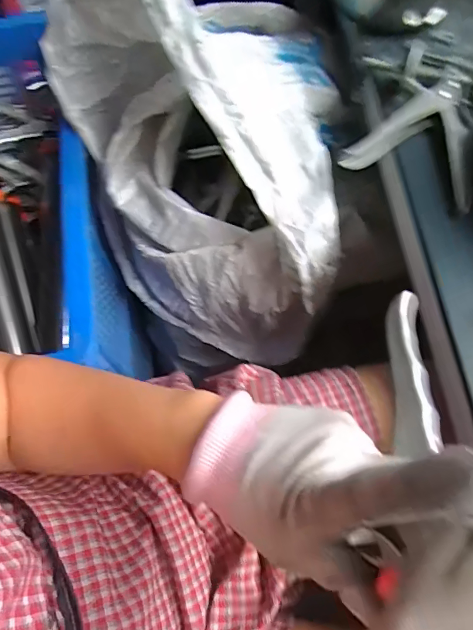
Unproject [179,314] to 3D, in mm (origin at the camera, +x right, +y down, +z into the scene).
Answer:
(-76, 3, 594)

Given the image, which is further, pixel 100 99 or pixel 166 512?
pixel 100 99

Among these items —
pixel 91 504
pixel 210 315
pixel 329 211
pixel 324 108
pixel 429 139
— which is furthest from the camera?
pixel 210 315

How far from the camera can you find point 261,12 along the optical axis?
1.890 feet

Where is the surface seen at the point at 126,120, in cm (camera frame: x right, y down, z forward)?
(-12.0, -21.2, 51.2)

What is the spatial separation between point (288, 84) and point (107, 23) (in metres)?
0.233

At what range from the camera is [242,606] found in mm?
314

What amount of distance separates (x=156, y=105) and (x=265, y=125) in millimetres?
174

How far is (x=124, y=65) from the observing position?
57.8 centimetres

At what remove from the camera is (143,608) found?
283 mm

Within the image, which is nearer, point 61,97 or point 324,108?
point 324,108

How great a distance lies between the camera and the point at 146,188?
20.06 inches

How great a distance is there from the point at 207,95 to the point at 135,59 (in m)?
0.210

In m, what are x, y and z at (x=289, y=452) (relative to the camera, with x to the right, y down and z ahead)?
(0.024, 0.061, 0.184)

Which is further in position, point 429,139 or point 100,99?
point 100,99

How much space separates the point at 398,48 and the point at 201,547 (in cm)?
50.4

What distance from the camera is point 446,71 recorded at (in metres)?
0.402

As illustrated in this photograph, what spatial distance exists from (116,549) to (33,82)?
66.5 cm

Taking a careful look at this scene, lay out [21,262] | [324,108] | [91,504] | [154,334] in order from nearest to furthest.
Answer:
1. [91,504]
2. [324,108]
3. [154,334]
4. [21,262]

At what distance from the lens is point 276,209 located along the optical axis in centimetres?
42.4

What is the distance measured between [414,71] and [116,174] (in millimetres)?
325

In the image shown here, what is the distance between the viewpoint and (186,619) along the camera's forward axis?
1.000 feet

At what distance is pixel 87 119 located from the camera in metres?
0.582
